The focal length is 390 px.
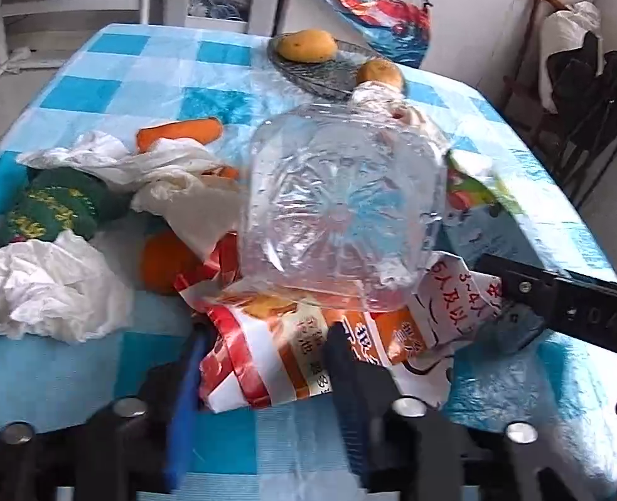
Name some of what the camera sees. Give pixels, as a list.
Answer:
- orange-and-white snack wrapper (267, 356)
- tissues (41, 294)
- clear plastic bottle (343, 212)

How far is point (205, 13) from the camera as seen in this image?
1004 mm

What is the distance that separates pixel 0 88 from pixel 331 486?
1.176 m

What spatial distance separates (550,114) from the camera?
95.8cm

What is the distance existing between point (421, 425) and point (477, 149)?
11.53 inches

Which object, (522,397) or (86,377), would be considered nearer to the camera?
(86,377)

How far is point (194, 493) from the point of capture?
0.295 ft

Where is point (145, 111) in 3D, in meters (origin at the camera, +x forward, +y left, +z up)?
(0.189, 0.088, 0.076)

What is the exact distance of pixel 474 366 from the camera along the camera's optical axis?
0.156 meters

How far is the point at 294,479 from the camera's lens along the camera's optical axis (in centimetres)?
10.3

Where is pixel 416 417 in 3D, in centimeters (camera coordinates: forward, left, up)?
(7.2, -2.3, -3.4)

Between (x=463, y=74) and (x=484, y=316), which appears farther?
(x=463, y=74)

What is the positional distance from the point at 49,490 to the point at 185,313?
80 mm

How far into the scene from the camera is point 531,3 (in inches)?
40.10

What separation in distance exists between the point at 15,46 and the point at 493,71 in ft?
5.644

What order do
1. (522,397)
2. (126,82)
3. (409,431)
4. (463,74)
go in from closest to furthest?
(409,431) < (522,397) < (126,82) < (463,74)

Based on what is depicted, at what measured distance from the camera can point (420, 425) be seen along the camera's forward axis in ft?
0.228

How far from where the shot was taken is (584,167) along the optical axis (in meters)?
0.971
